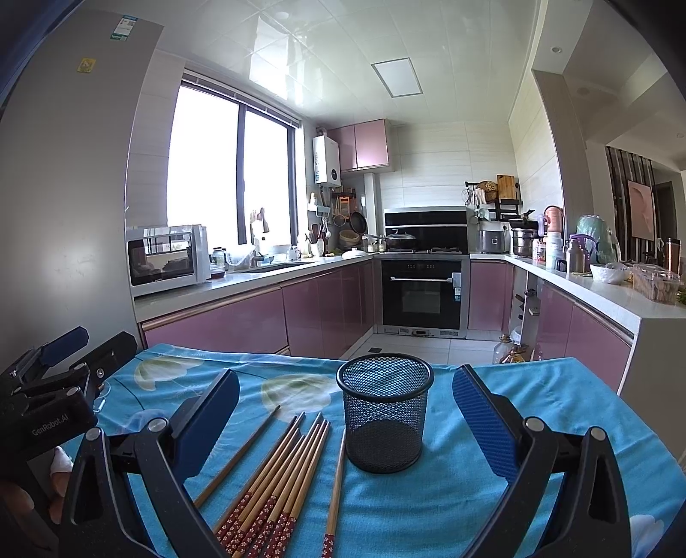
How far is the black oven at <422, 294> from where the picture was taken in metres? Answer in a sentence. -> The depth is 2.39 metres.
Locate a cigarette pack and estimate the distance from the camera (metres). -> I can't answer that: there isn't a cigarette pack in the photo.
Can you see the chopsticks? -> Yes.
